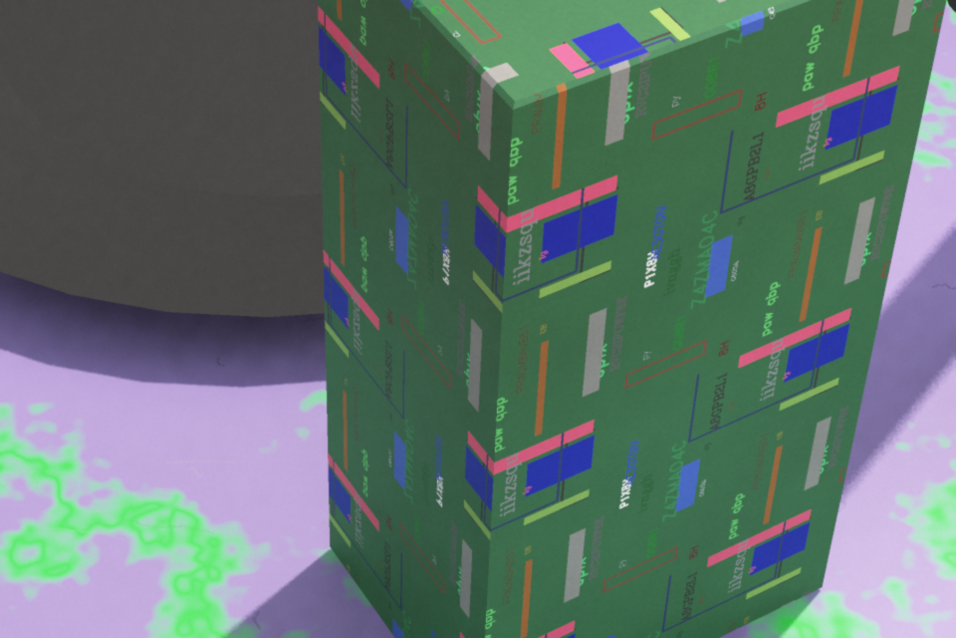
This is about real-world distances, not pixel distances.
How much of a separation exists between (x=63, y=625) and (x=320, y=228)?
127 mm

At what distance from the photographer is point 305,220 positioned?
0.585 m

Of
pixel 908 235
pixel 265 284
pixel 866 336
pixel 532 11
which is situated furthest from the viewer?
pixel 908 235

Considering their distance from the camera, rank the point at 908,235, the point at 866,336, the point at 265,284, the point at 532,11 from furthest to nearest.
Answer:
the point at 908,235, the point at 265,284, the point at 866,336, the point at 532,11

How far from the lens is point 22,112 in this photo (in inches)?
24.31

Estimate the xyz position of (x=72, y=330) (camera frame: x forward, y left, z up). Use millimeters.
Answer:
(568, 98, -3)

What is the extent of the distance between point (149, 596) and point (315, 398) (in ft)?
0.225

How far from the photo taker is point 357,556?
1.663 feet

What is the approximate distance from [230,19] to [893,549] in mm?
244

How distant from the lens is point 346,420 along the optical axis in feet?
1.580

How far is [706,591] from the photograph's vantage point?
491mm

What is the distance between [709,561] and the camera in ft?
1.586

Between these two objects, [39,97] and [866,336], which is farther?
[39,97]

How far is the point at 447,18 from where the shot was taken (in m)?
0.377

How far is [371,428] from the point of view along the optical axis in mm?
470

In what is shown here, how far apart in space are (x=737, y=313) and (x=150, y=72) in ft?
0.825

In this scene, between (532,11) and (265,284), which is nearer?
(532,11)

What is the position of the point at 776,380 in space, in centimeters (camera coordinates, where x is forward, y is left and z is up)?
(45.3, -5.8, -1.2)

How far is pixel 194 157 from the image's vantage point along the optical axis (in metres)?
0.608

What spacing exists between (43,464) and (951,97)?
268 millimetres

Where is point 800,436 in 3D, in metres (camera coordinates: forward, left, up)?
(0.471, -0.065, -0.023)

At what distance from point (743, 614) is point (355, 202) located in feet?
0.449

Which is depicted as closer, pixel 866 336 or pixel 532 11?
pixel 532 11
